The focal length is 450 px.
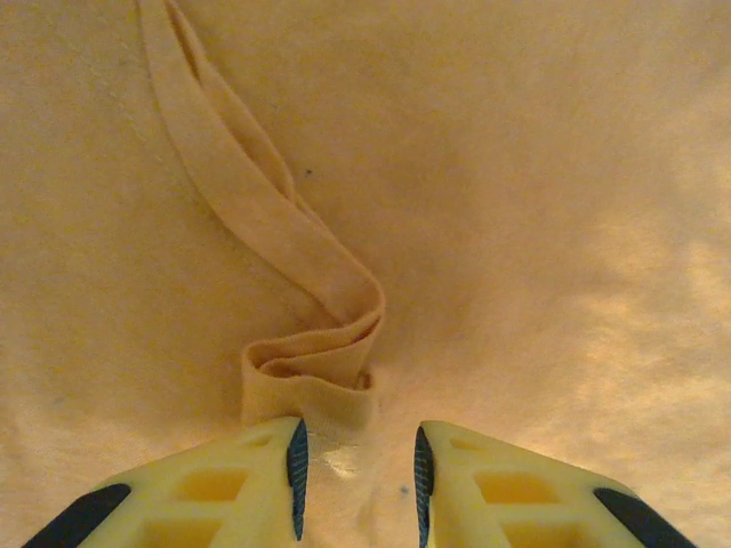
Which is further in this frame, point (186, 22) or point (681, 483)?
point (681, 483)

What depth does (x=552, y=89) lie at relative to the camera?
0.100 metres

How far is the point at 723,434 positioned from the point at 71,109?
0.639ft

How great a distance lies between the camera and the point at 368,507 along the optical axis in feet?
0.381

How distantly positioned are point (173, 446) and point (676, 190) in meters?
0.139

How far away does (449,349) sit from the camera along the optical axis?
0.365 feet

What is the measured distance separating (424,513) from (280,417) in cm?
3.5

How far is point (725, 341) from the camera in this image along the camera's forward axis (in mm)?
130

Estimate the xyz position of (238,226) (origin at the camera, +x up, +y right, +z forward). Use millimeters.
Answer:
(10, -24, 91)

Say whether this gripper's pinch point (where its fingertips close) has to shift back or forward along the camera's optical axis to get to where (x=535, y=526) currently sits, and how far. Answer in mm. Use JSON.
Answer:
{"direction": "back", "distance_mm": 36}

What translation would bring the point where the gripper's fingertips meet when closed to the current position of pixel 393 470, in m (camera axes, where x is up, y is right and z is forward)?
(-0.016, 0.008, 0.023)

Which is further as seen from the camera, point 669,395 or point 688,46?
point 669,395

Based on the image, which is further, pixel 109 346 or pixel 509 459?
pixel 109 346

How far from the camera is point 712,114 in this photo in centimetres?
11.0

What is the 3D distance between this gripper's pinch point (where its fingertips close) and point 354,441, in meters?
0.010

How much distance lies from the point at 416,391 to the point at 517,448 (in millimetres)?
38

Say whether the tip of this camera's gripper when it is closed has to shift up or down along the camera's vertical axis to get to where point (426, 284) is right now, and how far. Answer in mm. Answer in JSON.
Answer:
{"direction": "up", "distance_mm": 33}

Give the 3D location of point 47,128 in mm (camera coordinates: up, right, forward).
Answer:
(28, -57, 82)

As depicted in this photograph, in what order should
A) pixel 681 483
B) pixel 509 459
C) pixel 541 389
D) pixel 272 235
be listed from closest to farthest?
pixel 509 459 < pixel 272 235 < pixel 541 389 < pixel 681 483

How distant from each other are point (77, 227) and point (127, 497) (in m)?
0.053

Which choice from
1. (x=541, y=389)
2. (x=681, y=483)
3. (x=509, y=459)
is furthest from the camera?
(x=681, y=483)

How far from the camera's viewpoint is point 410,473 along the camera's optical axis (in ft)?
0.389

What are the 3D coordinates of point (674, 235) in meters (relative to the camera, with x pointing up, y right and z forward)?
(0.011, 0.083, 0.117)

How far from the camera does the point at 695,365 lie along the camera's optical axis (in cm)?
13.0

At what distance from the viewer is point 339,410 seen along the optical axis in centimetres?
9.9

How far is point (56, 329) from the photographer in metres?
0.091
